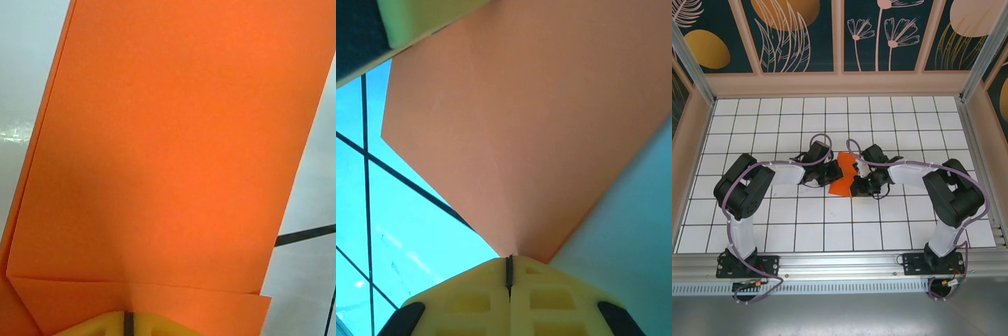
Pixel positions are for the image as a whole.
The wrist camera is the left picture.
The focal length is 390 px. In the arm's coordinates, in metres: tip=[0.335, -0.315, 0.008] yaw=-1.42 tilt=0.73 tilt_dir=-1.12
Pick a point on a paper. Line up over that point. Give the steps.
Paper: at (175, 126)
Going straight down, the gripper lands at: (123, 327)
Error right in the picture ≈ 0.015 m
Error up in the picture ≈ 0.047 m
Picture right, in the arm's axes = (cos(yaw), sin(yaw)) = (cos(-1.42), sin(-1.42)) = (0.150, -0.989)
Picture up, in the arm's axes = (-sin(yaw), cos(yaw)) = (0.989, 0.150)
Move = error right × picture right + error up × picture up = 0.015 × (0.150, -0.989) + 0.047 × (0.989, 0.150) = (0.049, -0.008) m
New position = tip + move = (0.335, -0.315) + (0.049, -0.008) = (0.384, -0.323) m
Length of the move = √(0.049² + (-0.008)²) = 0.050 m
Already lined up (within 0.02 m)? 0.050 ≥ 0.02, so no
